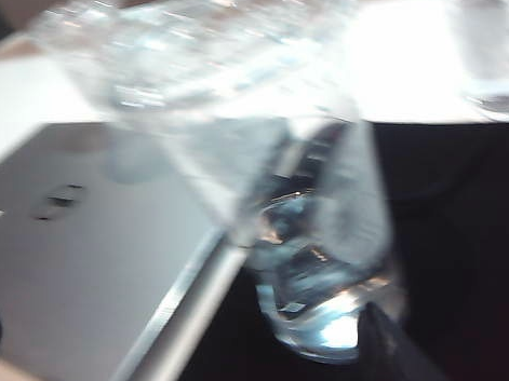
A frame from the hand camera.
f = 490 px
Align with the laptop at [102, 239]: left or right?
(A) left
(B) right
A
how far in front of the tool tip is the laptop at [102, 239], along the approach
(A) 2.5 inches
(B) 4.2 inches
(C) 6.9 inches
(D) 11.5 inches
C
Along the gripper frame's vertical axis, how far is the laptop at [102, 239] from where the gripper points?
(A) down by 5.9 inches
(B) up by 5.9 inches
A
